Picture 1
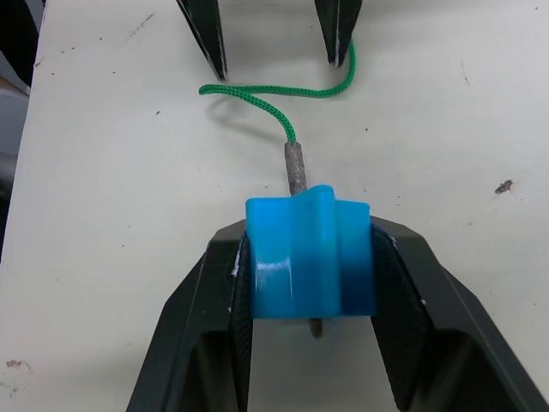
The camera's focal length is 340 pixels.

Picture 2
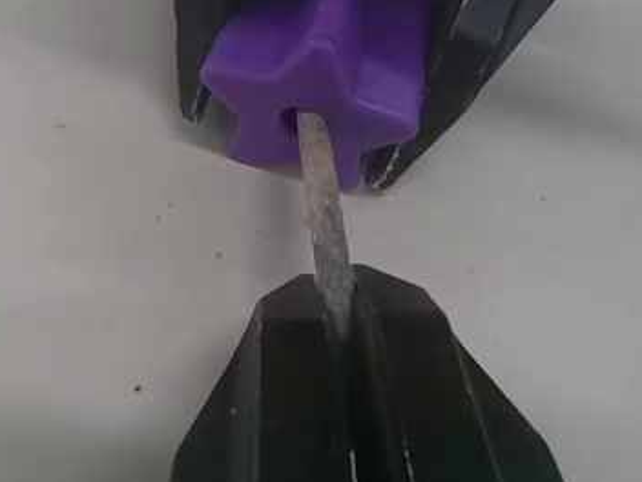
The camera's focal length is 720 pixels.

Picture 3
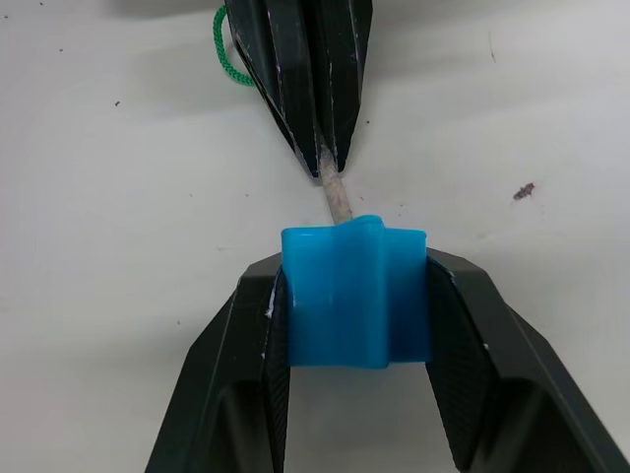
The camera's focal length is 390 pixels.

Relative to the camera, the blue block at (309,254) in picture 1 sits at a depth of 7.9 cm.
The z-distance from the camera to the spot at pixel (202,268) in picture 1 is 7.0 cm.
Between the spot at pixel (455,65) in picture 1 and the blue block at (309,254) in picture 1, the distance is 9.9 cm.
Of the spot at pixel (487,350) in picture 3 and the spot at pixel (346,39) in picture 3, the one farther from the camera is the spot at pixel (346,39) in picture 3.
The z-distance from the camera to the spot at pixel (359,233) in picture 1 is 8.2 cm.
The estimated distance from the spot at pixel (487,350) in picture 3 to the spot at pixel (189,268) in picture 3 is 7.5 cm.
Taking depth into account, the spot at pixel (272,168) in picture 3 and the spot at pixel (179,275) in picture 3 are 3.9 cm apart.
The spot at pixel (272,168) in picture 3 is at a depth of 11.1 cm.
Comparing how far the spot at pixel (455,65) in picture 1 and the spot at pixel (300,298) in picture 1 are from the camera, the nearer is the spot at pixel (300,298) in picture 1.
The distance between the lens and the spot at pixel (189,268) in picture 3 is 10.3 cm.
